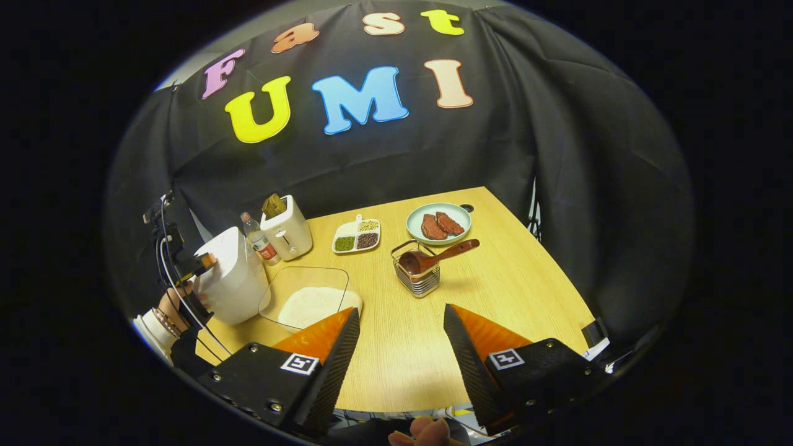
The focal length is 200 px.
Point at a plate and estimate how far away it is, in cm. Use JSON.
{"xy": [453, 209], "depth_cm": 64.3}
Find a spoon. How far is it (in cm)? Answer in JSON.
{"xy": [417, 262], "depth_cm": 40.6}
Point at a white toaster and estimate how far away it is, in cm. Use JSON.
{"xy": [287, 231], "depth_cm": 54.4}
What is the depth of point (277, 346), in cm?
7.8
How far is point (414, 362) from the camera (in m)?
0.291
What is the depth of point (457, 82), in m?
0.571
